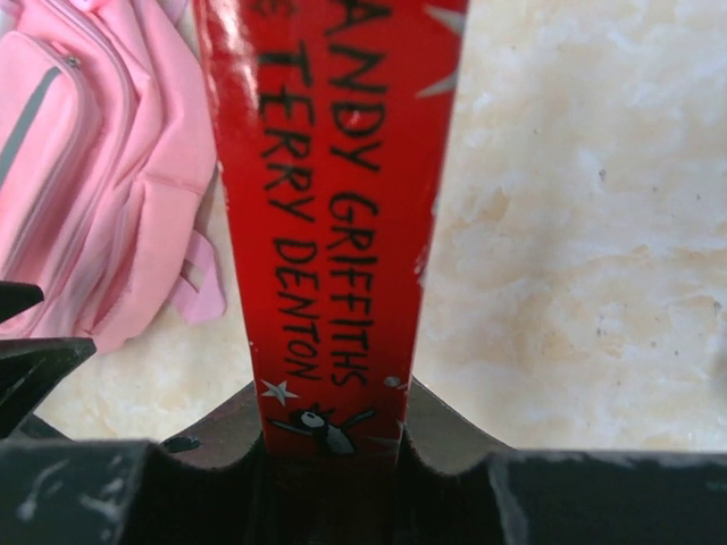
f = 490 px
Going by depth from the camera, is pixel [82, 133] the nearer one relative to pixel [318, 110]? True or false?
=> False.
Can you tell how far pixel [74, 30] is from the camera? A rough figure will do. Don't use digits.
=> Thirty-eight centimetres.
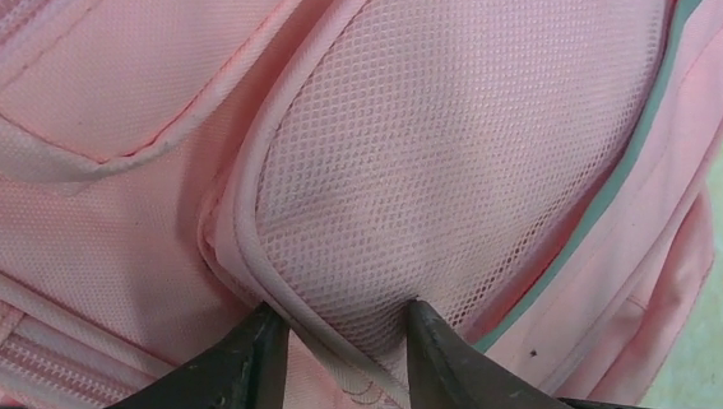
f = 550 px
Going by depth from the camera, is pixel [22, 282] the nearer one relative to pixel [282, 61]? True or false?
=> True.
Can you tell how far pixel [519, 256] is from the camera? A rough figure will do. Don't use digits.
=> Sixteen centimetres.
